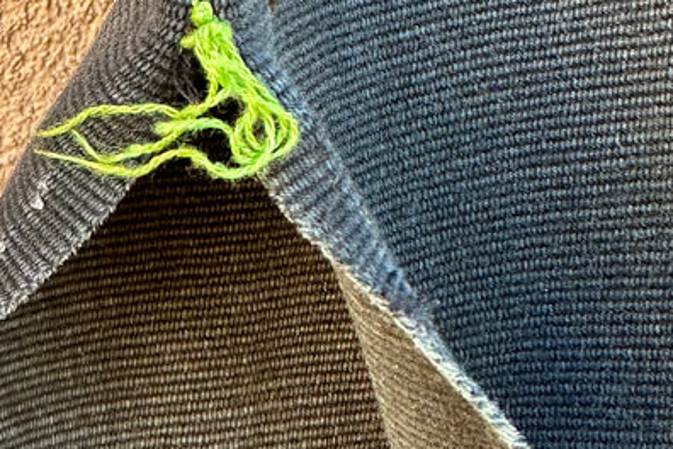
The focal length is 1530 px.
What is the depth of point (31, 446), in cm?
21.8
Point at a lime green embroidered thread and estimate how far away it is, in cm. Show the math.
Position in the image: (179, 125)
Edge pixels: (38, 155), (276, 96)
Apparent size = sqrt((276 - 38)^2 + (155 - 96)^2) = 245 px
Actual size: about 2.7 cm
Distance from the camera = focal length * actual size / apparent size = 1530 * 2.7 / 245 = 16.9 cm
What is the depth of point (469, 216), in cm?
20.3
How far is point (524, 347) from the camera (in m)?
0.21
